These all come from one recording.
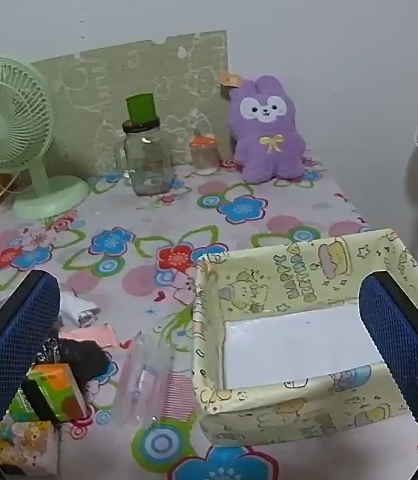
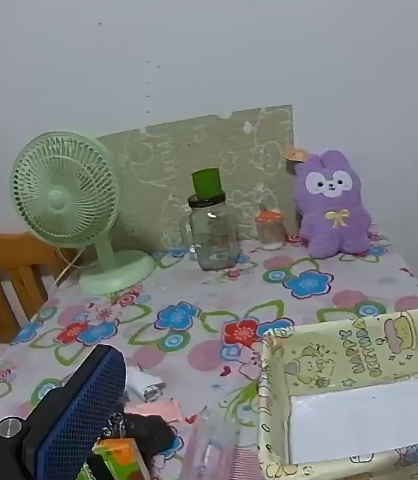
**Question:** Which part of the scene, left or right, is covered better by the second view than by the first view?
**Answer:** Left

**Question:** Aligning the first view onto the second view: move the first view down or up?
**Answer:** Down

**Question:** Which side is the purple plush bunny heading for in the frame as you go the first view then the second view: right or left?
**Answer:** Right

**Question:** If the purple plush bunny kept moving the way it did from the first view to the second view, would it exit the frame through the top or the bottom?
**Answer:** The bottom

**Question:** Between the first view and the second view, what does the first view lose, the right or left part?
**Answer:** Left

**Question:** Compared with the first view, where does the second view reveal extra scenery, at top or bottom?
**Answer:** Top

